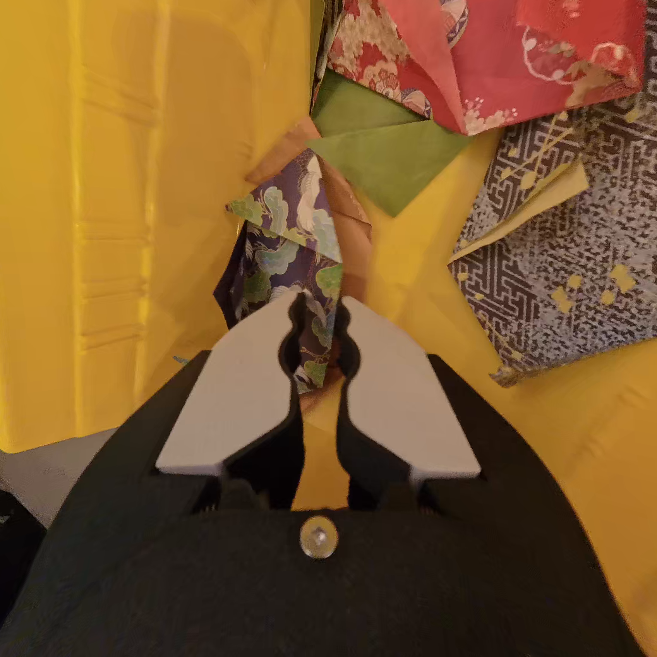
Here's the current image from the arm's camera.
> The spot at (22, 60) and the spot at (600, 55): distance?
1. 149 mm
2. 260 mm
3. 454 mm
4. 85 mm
1
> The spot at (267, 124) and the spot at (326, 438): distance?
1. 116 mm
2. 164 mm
2
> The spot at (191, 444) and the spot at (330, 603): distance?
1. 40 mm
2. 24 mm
1
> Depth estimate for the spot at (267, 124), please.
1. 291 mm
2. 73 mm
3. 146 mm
3
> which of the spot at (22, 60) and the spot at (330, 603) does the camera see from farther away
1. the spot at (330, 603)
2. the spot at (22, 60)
2
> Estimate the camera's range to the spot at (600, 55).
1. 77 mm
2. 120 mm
1
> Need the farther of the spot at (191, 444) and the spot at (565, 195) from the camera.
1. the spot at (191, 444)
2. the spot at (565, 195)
2
